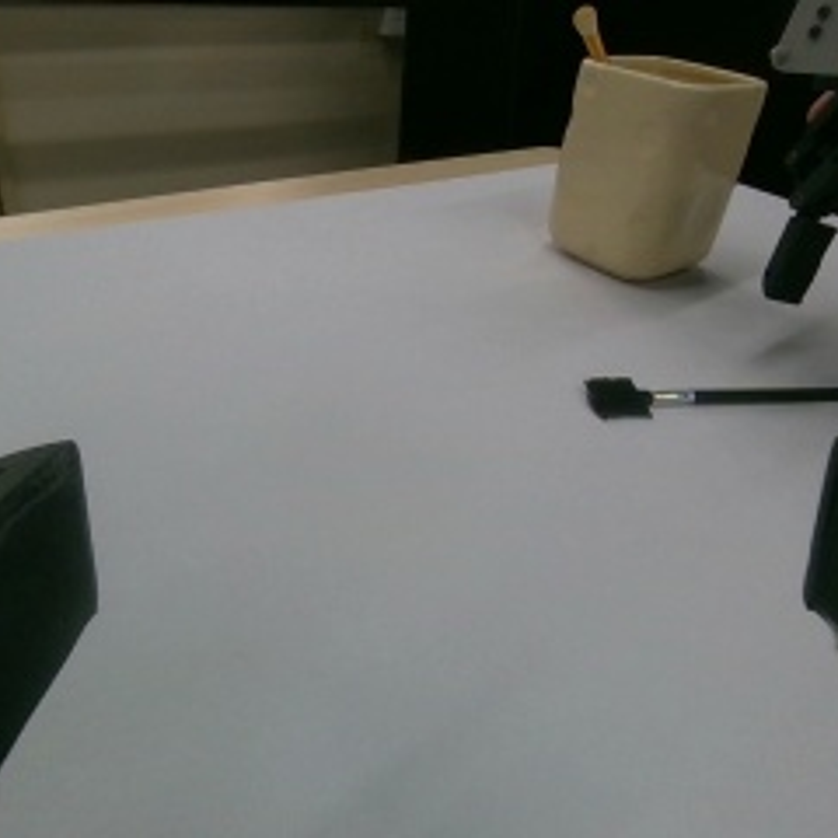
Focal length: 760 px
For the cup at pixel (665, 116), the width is 10 cm.
